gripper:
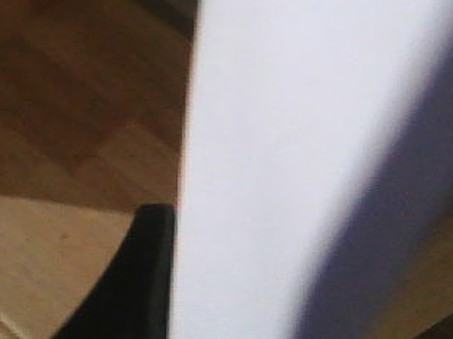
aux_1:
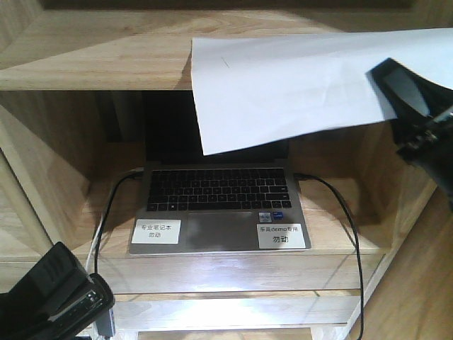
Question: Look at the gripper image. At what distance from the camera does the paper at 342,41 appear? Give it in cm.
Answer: 4.9

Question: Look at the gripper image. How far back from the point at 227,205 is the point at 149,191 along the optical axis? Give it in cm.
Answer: 51.4

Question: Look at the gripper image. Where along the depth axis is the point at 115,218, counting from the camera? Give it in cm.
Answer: 57.3

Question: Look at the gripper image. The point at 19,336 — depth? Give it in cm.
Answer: 52.4

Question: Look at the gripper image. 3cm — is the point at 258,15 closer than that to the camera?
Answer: no

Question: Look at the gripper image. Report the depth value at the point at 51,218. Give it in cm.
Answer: 56.2

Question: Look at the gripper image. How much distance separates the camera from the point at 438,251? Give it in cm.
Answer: 32.9

